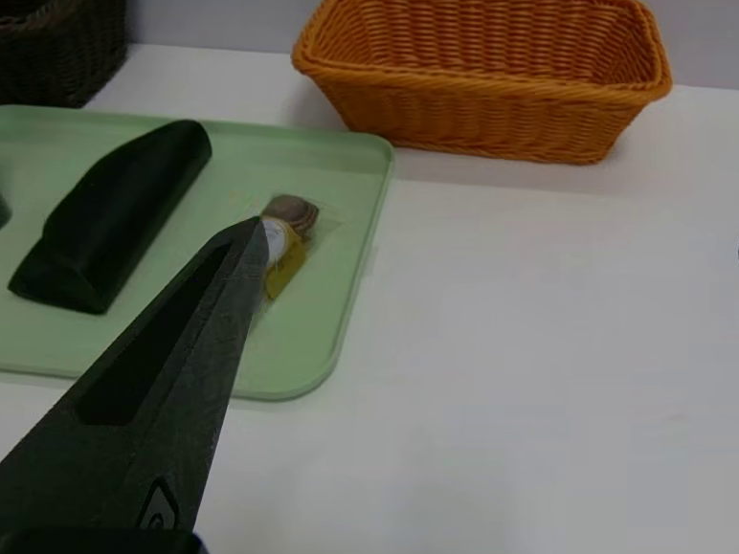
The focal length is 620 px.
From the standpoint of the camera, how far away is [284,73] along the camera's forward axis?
2.136 ft

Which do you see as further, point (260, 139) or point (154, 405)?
point (260, 139)

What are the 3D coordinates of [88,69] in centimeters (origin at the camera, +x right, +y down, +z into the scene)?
(-25.8, -19.4, 60.7)

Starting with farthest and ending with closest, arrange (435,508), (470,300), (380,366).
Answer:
(470,300) > (380,366) > (435,508)

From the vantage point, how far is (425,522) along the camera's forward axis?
0.31 m

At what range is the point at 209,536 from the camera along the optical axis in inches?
12.33

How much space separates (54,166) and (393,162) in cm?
27.9

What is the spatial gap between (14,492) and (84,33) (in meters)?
0.60

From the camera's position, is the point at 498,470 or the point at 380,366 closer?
the point at 498,470

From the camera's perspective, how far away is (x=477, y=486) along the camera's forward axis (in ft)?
1.04

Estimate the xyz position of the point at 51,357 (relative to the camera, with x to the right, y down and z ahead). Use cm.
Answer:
(-18.8, 4.8, 39.7)

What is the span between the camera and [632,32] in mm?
535

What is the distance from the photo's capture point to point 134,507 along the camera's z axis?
7.2 cm

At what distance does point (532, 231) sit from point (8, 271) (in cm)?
36.7

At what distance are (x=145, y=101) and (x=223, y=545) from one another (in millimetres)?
450

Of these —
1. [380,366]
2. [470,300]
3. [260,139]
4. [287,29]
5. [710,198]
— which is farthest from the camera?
[287,29]

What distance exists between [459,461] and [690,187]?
1.043 ft

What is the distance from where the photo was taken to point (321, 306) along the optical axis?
0.41m

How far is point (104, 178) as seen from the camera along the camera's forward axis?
1.506 ft

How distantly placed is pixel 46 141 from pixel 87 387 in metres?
0.56

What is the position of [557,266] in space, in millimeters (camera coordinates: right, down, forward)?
(134, -8, 430)

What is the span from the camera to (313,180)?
510 millimetres

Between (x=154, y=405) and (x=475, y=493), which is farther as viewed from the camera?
(x=475, y=493)
